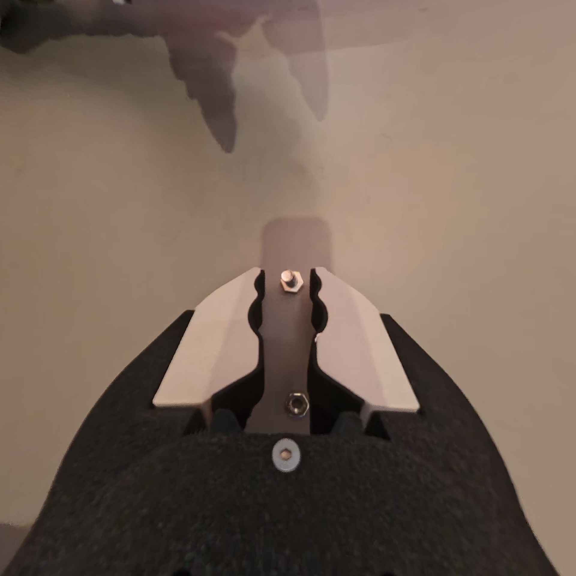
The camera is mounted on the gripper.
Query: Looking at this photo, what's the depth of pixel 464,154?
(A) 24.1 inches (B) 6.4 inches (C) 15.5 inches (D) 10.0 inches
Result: B
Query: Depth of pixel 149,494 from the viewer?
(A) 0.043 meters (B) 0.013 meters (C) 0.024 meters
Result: A
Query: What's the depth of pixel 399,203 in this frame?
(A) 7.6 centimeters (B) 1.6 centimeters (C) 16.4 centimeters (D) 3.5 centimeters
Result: C
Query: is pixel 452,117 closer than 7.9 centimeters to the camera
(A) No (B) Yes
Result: A
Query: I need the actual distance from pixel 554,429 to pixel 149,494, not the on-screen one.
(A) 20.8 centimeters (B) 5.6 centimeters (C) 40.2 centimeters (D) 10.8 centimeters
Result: A
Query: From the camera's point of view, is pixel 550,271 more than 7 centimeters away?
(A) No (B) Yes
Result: B
